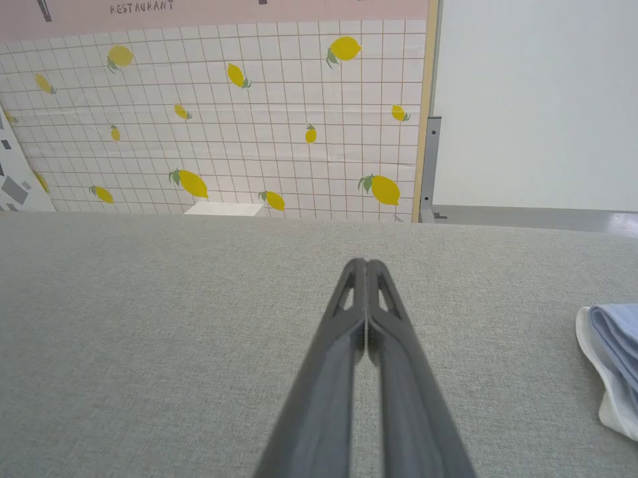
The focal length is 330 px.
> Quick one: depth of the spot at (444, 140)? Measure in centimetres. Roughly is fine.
98 centimetres
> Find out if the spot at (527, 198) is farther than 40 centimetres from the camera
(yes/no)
yes
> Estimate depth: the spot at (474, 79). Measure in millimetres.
872 millimetres
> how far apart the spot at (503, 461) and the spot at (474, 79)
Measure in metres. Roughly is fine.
0.96 metres
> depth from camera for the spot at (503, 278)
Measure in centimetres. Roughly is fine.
31 centimetres
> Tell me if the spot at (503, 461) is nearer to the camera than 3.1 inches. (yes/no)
no
